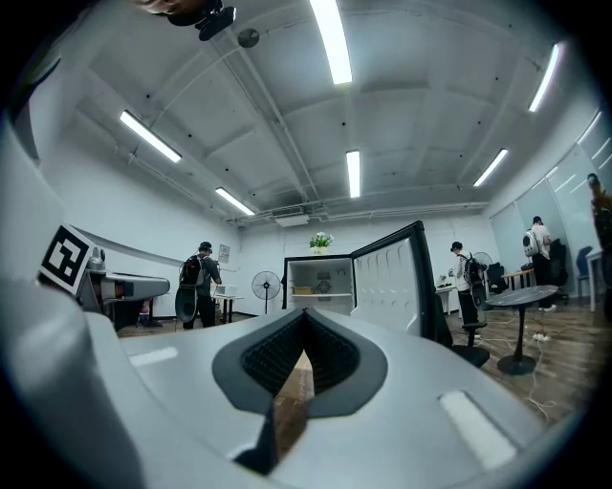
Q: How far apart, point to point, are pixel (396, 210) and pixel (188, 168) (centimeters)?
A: about 500.4cm
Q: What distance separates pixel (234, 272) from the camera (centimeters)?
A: about 463.1cm
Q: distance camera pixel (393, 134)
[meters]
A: about 2.182m
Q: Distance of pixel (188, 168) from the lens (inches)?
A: about 96.6in
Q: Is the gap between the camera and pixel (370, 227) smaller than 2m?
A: no
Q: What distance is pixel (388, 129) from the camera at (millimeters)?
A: about 2105mm
